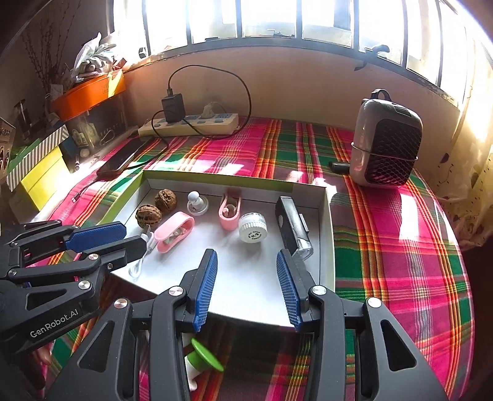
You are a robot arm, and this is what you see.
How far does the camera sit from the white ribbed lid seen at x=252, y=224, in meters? It's about 0.174 m away.
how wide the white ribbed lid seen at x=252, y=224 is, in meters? My estimate is 0.026 m.
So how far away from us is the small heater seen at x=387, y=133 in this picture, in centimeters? 17.8 cm.
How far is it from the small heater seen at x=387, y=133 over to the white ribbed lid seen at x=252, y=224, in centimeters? The distance is about 20.8 cm.
